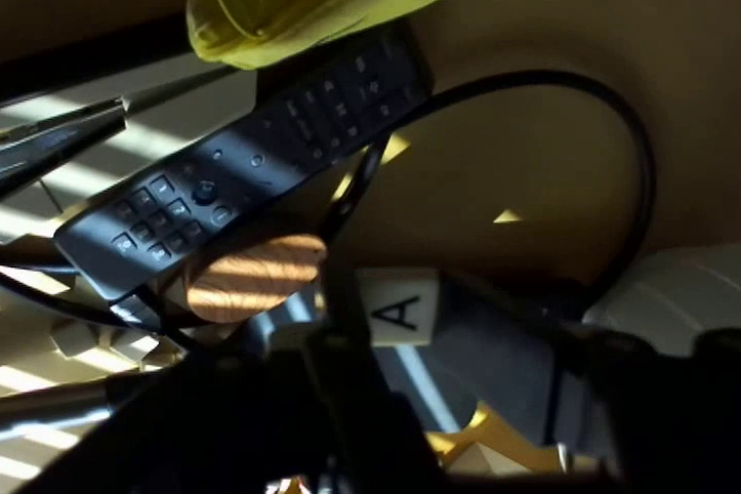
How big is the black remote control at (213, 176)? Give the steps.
Real size ~ 17.5 cm
Endpoints: (76, 265), (415, 48)
Apparent size = sqrt((415 - 76)**2 + (265 - 48)**2) = 403 px
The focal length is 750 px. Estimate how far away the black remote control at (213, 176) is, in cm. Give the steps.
Depth = focal length * real size / apparent size = 750 * 17.5 / 403 = 32.6 cm
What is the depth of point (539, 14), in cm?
35.3
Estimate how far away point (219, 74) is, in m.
0.29
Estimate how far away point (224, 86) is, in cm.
29.6
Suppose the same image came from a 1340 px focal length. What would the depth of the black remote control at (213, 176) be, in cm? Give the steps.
Depth = focal length * real size / apparent size = 1340 * 17.5 / 403 = 58.2 cm
